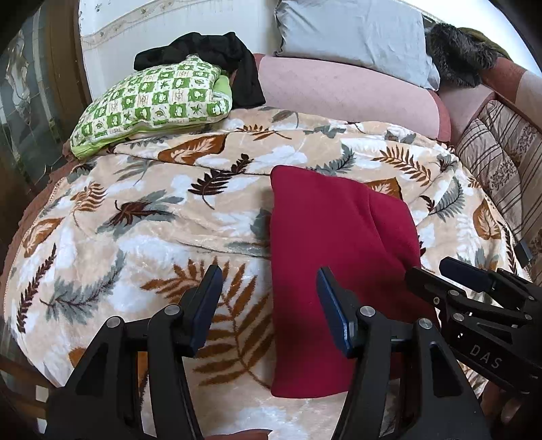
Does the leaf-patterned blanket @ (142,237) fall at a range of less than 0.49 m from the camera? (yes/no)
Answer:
Yes.
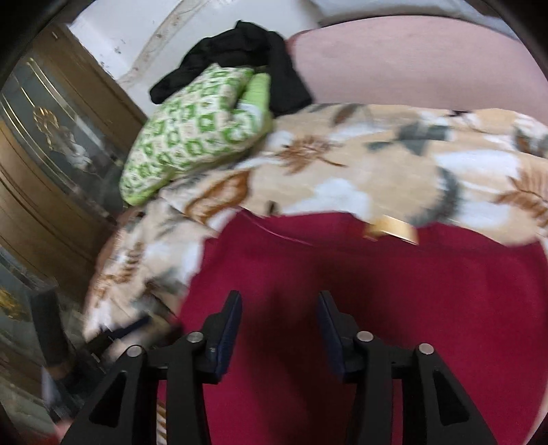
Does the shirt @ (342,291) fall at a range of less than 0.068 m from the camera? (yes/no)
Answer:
No.
